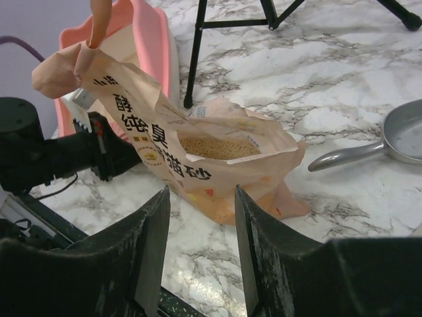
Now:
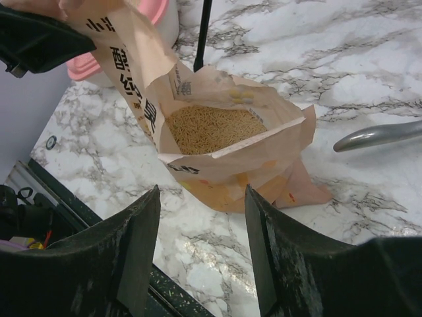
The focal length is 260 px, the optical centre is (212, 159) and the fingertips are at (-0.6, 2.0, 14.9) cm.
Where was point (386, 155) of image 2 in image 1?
[350, 172]
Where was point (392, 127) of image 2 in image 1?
[352, 149]
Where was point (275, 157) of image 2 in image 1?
[271, 173]
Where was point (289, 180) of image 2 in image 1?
[275, 197]
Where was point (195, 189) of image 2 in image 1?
[199, 203]
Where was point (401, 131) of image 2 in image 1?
[359, 153]
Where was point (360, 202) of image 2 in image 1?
[333, 212]
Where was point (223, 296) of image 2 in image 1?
[224, 304]
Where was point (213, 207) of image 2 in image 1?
[214, 219]
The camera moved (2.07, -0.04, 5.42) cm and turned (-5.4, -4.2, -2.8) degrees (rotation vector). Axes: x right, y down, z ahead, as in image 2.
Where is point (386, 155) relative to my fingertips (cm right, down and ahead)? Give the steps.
Match in image 1: (350, 172)
Lens distortion: small, but the shift is too small to rely on once the turn is undone
Depth by eye ≈ 28.6 cm
Right of the camera ≈ 19.4 cm
Down from the camera ≈ -0.5 cm
From the fingertips = (right, down, depth) - fingertips = (19.4, -0.5, 28.6) - (-0.6, 2.0, 14.9) = (20.0, -2.5, 13.7) cm
Would closing now pinch that exact spot? no
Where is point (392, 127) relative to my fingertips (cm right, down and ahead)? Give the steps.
Match in image 1: (352, 149)
Lens distortion: small, but the shift is too small to rely on once the turn is undone
Depth by eye ≈ 25.5 cm
Right of the camera ≈ 17.9 cm
Down from the camera ≈ -3.3 cm
From the fingertips = (right, down, depth) - fingertips = (17.9, -3.3, 25.5) - (-0.6, 2.0, 14.9) = (18.5, -5.3, 10.6) cm
Would closing now pinch that exact spot? no
